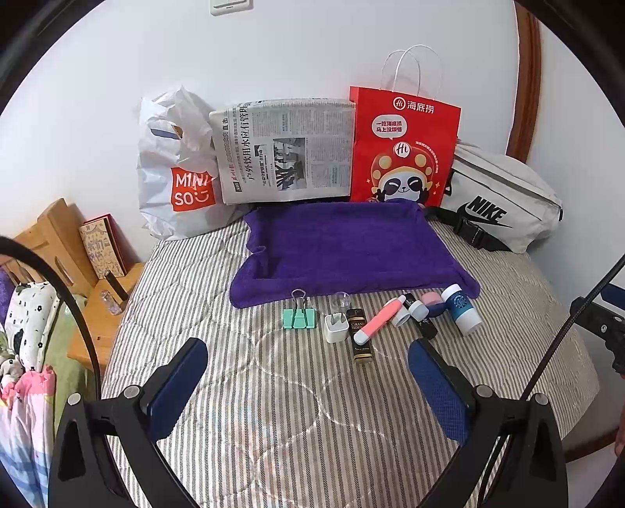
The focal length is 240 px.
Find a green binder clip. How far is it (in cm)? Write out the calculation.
Pixel: (298, 318)
Edges: (298, 288), (299, 328)
Size in pixels = √((299 - 298)² + (328 - 288)²) = 40 px
Physical size ≈ 5.6 cm
Distance from the camera = focal length × physical size / size in pixels = 240 × 5.6 / 40 = 33.6 cm
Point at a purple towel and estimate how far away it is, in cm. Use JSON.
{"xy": [315, 247], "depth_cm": 42.6}
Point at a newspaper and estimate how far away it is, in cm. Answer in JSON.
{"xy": [278, 150], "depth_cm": 41.1}
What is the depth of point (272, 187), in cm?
42.9
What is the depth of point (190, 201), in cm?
38.5
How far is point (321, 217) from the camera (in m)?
0.475
